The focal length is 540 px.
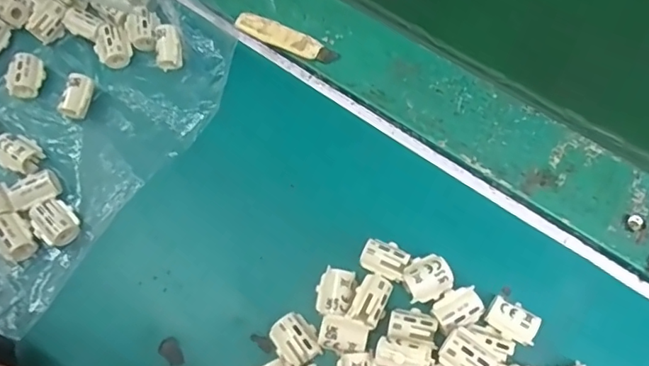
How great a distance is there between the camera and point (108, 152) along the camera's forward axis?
0.282 m

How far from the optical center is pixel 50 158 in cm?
28.9

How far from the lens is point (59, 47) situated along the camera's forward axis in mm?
311

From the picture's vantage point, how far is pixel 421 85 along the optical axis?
0.293 metres

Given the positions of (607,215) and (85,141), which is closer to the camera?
(607,215)

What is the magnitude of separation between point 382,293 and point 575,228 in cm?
10.3

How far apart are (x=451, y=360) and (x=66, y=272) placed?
0.619 ft

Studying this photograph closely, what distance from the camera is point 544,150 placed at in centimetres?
27.6

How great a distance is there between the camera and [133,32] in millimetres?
301

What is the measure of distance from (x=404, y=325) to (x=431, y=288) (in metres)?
0.022

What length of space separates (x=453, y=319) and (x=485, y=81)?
132mm

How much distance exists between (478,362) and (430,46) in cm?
17.1

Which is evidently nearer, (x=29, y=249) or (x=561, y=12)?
(x=29, y=249)

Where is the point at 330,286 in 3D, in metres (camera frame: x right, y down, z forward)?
(0.003, 0.048, 0.249)

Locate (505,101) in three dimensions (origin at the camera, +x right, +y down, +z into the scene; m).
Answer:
(0.098, -0.044, 0.289)

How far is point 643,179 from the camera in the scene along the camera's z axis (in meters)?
0.267

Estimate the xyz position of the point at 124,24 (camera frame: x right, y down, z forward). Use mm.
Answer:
(-111, -88, 303)

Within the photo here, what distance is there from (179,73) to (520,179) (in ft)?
0.633

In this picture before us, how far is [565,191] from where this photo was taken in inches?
10.57

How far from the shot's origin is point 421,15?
1.032 ft
